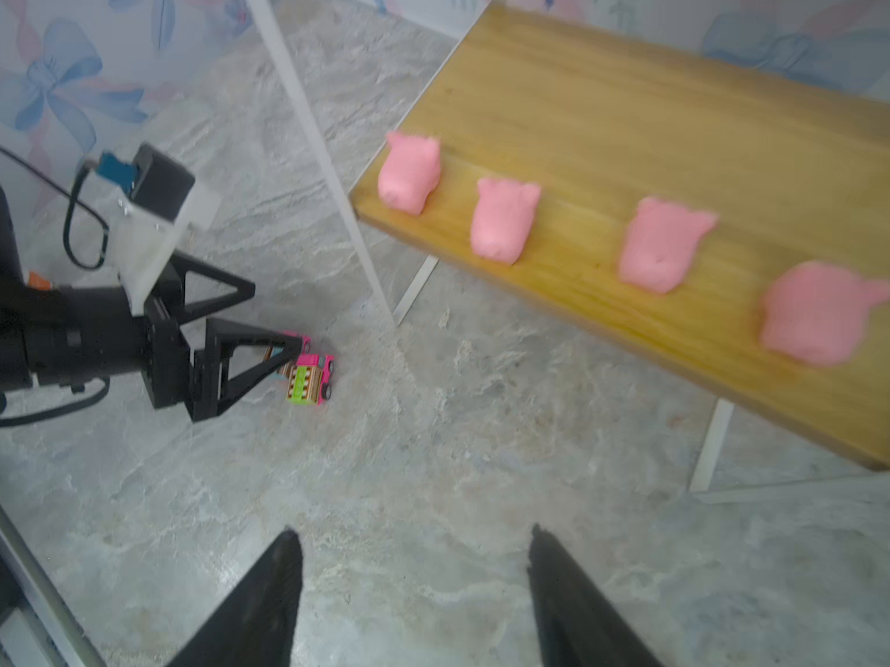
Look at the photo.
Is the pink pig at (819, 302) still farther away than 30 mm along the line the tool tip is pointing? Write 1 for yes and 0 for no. 1
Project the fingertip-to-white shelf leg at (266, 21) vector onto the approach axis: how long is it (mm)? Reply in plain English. Still 115 mm.
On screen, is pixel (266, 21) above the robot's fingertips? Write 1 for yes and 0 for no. 1.
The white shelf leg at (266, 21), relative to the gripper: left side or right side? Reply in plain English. Left.
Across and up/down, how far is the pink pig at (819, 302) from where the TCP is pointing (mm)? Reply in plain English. You'd go 168 mm to the right and 26 mm up.
